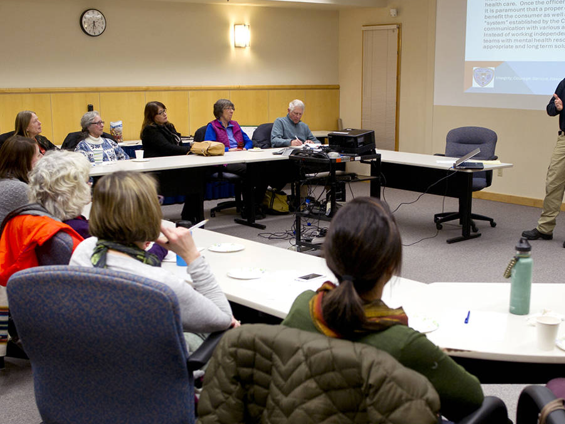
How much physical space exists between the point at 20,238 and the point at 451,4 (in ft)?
22.3

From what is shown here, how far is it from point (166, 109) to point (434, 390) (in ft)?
24.2

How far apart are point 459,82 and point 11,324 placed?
626cm

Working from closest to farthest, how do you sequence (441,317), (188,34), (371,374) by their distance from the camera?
(371,374)
(441,317)
(188,34)

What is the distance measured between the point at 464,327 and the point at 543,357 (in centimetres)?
25

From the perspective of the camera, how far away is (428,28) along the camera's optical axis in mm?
8429

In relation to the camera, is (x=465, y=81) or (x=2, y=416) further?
(x=465, y=81)

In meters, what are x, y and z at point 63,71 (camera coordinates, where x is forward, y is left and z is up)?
(7.55, 2.56, 1.64)

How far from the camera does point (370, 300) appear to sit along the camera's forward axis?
1.50 m

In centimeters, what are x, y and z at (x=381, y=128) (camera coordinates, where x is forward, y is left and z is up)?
(930, -139, 118)

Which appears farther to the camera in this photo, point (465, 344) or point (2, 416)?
point (2, 416)

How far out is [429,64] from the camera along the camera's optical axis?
8.49m

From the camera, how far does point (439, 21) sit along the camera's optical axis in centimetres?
822

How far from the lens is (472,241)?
19.7ft

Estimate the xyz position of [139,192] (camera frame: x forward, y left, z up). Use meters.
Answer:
(1.92, 0.42, 0.06)

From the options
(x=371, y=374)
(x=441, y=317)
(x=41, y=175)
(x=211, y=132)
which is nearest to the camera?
(x=371, y=374)

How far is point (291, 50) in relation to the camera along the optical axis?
9.43m

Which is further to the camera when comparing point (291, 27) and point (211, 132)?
point (291, 27)

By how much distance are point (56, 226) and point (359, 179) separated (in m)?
3.45

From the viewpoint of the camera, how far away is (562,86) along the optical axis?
19.1 ft

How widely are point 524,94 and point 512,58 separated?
0.44m

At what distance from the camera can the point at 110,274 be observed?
160cm

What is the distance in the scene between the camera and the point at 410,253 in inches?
220
